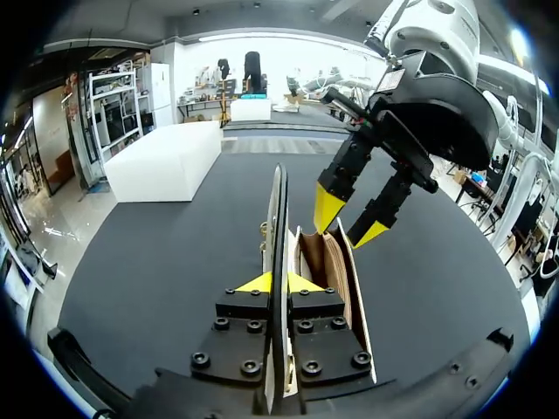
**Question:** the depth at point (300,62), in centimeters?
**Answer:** Looking through the camera, point (300,62) is about 394.3 cm away.

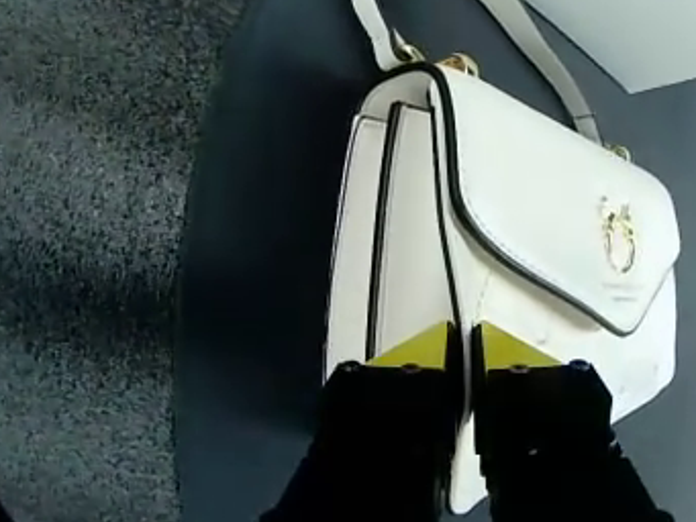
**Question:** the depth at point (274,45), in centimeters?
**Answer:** Looking through the camera, point (274,45) is about 15.6 cm away.

